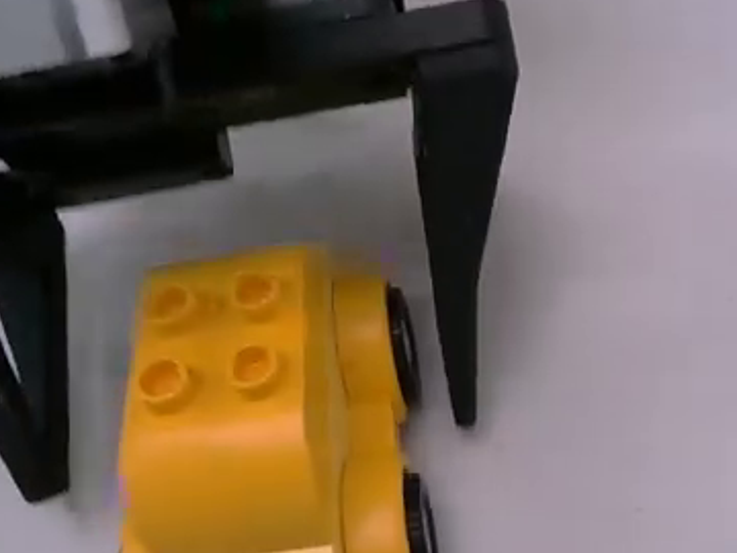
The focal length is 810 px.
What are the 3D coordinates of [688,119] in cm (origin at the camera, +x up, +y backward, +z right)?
(4.6, -23.6, 9.5)

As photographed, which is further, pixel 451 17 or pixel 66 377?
pixel 66 377

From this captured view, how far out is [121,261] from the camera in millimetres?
246

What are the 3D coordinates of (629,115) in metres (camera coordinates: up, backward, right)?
(0.048, -0.241, 0.079)

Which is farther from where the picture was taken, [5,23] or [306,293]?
[306,293]

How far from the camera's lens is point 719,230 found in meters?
0.209

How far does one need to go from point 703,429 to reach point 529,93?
124 mm

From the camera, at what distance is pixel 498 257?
218mm

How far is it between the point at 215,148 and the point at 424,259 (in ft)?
0.208

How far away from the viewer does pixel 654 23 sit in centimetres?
26.5

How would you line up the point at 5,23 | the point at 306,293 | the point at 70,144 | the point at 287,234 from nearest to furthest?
the point at 5,23 → the point at 306,293 → the point at 70,144 → the point at 287,234

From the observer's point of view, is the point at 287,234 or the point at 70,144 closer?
the point at 70,144

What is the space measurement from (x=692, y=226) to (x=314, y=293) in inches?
4.39

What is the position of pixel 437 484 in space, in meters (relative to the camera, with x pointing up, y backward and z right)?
(-0.048, -0.182, 0.016)

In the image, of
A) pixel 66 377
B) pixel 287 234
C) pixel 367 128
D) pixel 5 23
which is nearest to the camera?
pixel 5 23

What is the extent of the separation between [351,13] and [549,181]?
9.5 centimetres

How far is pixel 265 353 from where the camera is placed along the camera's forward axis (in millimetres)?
141

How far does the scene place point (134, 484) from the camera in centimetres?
13.6

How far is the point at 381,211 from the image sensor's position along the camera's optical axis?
23.7 cm

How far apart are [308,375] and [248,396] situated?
0.037 feet

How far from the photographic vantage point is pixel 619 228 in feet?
0.708

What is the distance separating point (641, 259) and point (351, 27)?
101 mm

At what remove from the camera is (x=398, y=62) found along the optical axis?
6.19 inches
